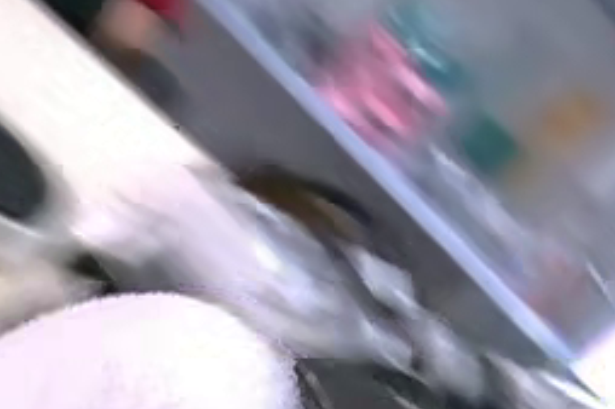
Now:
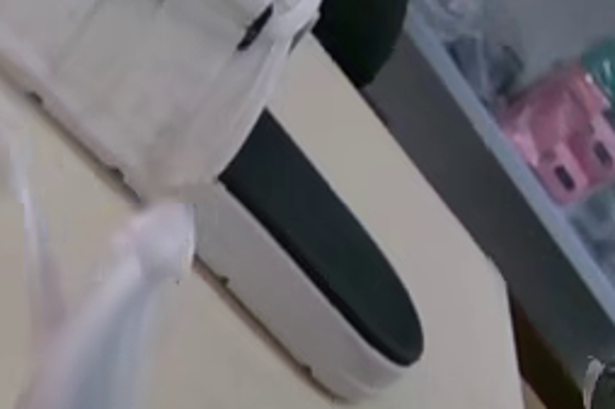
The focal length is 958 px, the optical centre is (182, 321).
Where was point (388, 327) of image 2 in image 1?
[10, 193]
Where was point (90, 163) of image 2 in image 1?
out of view
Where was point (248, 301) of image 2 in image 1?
out of view
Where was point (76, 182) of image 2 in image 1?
out of view
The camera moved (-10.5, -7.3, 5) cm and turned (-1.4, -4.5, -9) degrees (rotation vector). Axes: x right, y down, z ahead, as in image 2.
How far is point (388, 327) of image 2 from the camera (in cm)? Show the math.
Match in image 1: (10, 193)
Lens distortion: small
Without the rotation = (10, 193) rotated by (1.4, 4.5, 9) degrees = (110, 151)
Parallax in x = 110 − 388 = -278 px
Pixels from centre = 110 − 182 = -72 px
Depth = (focal length × move right − pixels from centre × move ahead) / parallax = (958 × (-10.5) − (-72) × 5) / (-278) = (-10059 − (-360)) / (-278) = -9699 / (-278) = 34.9 cm
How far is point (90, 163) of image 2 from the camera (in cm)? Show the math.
Match in image 1: out of view, so can't triangulate
Depth ≈ 29.9 cm
